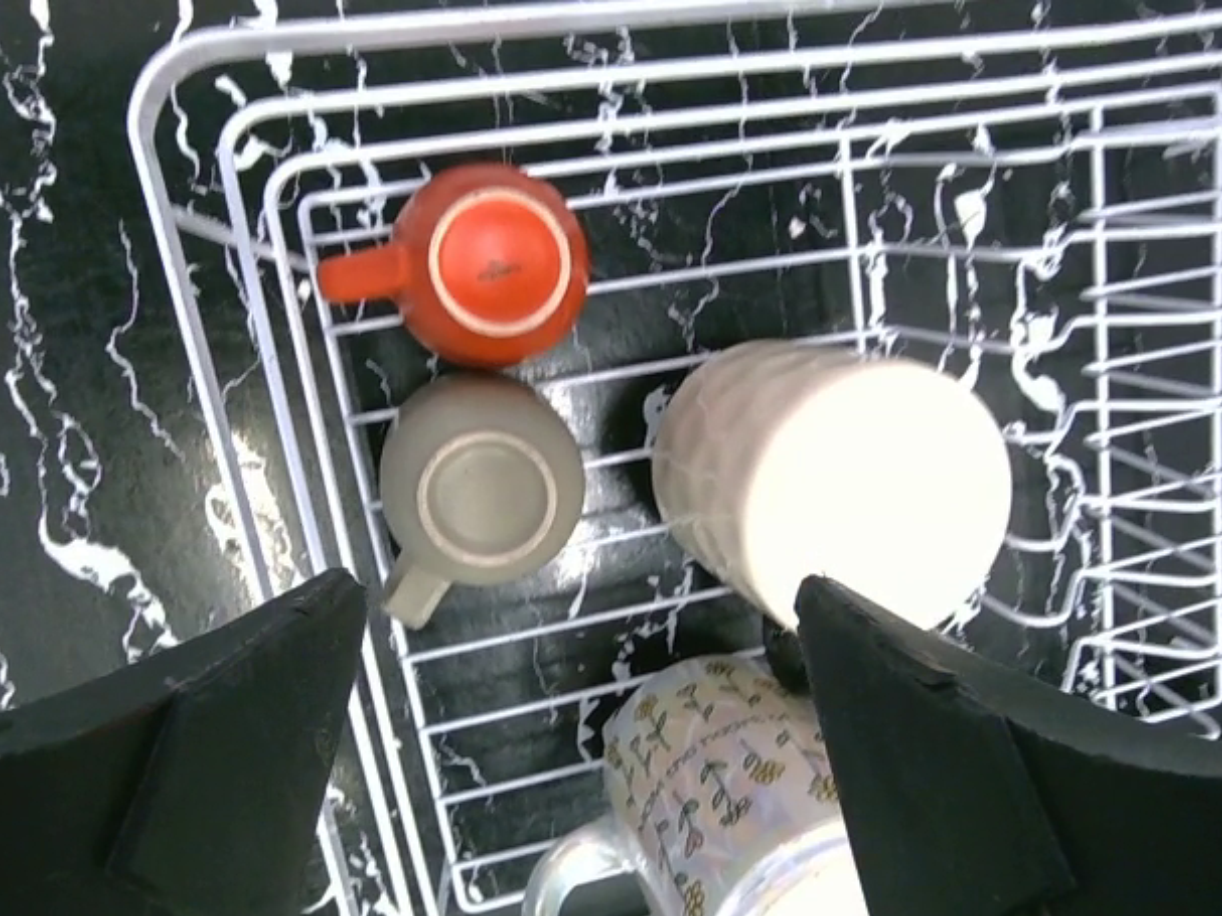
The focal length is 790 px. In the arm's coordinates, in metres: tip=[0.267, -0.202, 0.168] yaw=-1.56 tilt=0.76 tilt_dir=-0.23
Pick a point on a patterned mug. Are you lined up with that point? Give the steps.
Patterned mug: at (723, 820)
Where the gripper would land if lowered vertically: (524, 520)
Error right in the image ≈ 0.050 m
Error up in the image ≈ -0.080 m
Image right, in the arm's axes = (cos(yaw), sin(yaw)) = (cos(-1.56), sin(-1.56)) = (0.011, -1.000)
Image up, in the arm's axes = (-sin(yaw), cos(yaw)) = (1.000, 0.011)
Move = error right · image right + error up · image up = 0.050 · (0.011, -1.000) + (-0.080) · (1.000, 0.011) = (-0.079, -0.051) m
Target = tip + move = (0.267, -0.202) + (-0.079, -0.051) = (0.188, -0.253) m
Distance to move = √((-0.079)² + (-0.051)²) = 0.094 m
Lined up (within 0.02 m)? 0.094 ≥ 0.02, so no
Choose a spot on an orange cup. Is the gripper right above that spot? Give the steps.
Orange cup: at (482, 262)
Where the gripper would land if lowered vertically: (524, 520)
Error right in the image ≈ -0.012 m
Error up in the image ≈ 0.071 m
Image right, in the arm's axes = (cos(yaw), sin(yaw)) = (cos(-1.56), sin(-1.56)) = (0.011, -1.000)
Image up, in the arm's axes = (-sin(yaw), cos(yaw)) = (1.000, 0.011)
Move = error right · image right + error up · image up = -0.012 · (0.011, -1.000) + 0.071 · (1.000, 0.011) = (0.071, 0.013) m
Target = tip + move = (0.267, -0.202) + (0.071, 0.013) = (0.338, -0.189) m
Distance to move = √(0.071² + 0.013²) = 0.072 m
Lined up (within 0.02 m)? 0.072 ≥ 0.02, so no
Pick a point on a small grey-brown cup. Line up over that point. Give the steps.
Small grey-brown cup: at (482, 464)
Where the gripper would land if lowered vertically: (524, 520)
Error right in the image ≈ -0.012 m
Error up in the image ≈ 0.016 m
Image right, in the arm's axes = (cos(yaw), sin(yaw)) = (cos(-1.56), sin(-1.56)) = (0.011, -1.000)
Image up, in the arm's axes = (-sin(yaw), cos(yaw)) = (1.000, 0.011)
Move = error right · image right + error up · image up = -0.012 · (0.011, -1.000) + 0.016 · (1.000, 0.011) = (0.016, 0.012) m
Target = tip + move = (0.267, -0.202) + (0.016, 0.012) = (0.283, -0.190) m
Distance to move = √(0.016² + 0.012²) = 0.02000 m
Lined up before moving (within 0.02 m)? 0.02000 ≥ 0.02, so no
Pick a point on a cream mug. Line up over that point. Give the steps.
Cream mug: at (804, 462)
Where the gripper would land if lowered vertically: (524, 520)
Error right in the image ≈ 0.068 m
Error up in the image ≈ 0.019 m
Image right, in the arm's axes = (cos(yaw), sin(yaw)) = (cos(-1.56), sin(-1.56)) = (0.011, -1.000)
Image up, in the arm's axes = (-sin(yaw), cos(yaw)) = (1.000, 0.011)
Move = error right · image right + error up · image up = 0.068 · (0.011, -1.000) + 0.019 · (1.000, 0.011) = (0.020, -0.068) m
Target = tip + move = (0.267, -0.202) + (0.020, -0.068) = (0.287, -0.270) m
Distance to move = √(0.020² + (-0.068)²) = 0.071 m
Lined up before moving (within 0.02 m)? 0.071 ≥ 0.02, so no
